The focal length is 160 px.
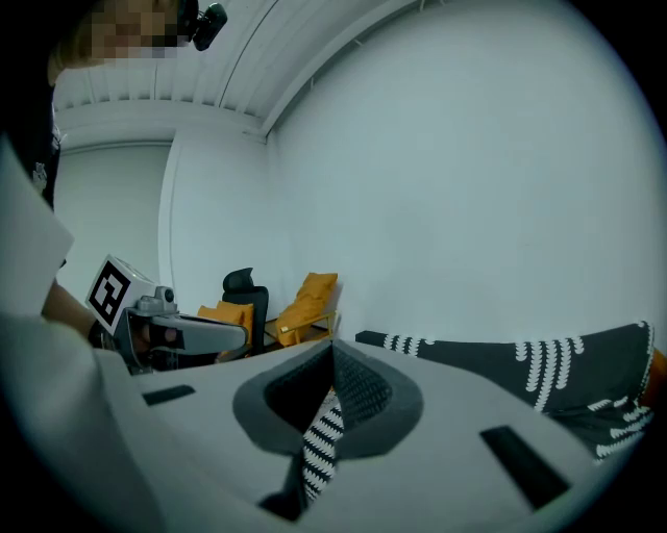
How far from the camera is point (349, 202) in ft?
2.782

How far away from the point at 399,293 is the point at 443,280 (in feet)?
0.672

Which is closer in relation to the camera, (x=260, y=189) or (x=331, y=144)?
(x=331, y=144)

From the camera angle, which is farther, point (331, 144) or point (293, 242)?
point (293, 242)

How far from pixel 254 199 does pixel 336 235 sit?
93.3cm

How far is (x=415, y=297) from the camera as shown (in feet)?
2.102

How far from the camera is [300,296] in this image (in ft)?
3.028

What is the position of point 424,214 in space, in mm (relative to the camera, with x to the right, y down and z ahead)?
(381, -202, 582)

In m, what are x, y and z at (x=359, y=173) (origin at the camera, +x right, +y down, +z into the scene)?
(0.144, -0.493, 0.782)

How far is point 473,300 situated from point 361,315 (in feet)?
1.856

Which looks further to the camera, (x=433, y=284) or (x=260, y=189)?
(x=260, y=189)

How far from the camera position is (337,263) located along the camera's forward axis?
3.149ft

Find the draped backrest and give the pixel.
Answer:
[543, 364]

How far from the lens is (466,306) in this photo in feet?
1.598

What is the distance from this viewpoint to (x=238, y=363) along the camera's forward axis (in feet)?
0.203

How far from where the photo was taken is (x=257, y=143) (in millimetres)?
1361

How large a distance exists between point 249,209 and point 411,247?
1321 mm

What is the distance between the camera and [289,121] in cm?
121.8
